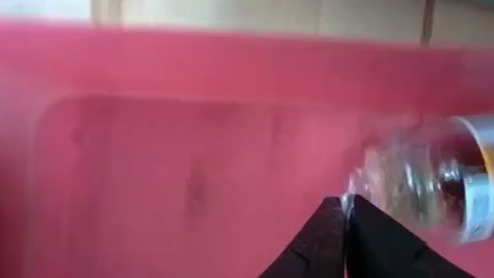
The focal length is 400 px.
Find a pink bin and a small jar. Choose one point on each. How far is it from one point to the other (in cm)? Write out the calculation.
Pink bin: pixel (165, 143), depth ≈ 15.1 cm
Small jar: pixel (477, 179), depth ≈ 11.1 cm
Offset in the image plane ≈ 10.2 cm
Depth offset = 15.1 − 11.1 = 4.0 cm
Total distance = √(offset in the image plane² + depth offset²) = √(10.2² + 4.0²) = 11.0 cm
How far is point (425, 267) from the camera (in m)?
0.066
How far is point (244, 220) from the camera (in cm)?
15.1
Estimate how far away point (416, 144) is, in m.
0.132
